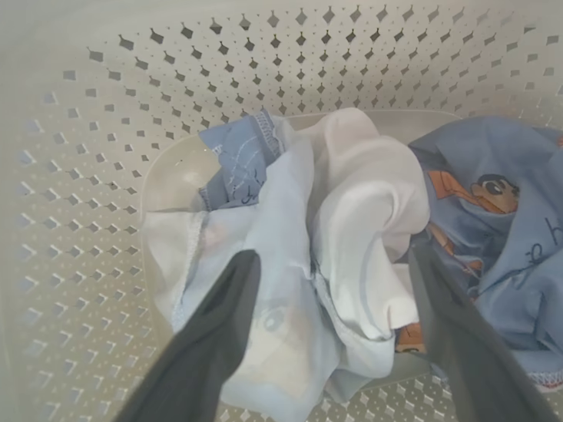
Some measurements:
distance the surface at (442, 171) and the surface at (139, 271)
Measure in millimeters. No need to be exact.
157 mm
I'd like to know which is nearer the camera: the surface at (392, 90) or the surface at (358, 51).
the surface at (358, 51)
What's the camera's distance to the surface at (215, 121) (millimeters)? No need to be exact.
193 mm
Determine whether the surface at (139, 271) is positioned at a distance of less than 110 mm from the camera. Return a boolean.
false
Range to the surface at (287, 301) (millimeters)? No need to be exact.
145 mm
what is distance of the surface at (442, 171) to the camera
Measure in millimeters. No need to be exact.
180 mm
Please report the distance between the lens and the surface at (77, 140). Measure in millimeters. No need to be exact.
159 mm
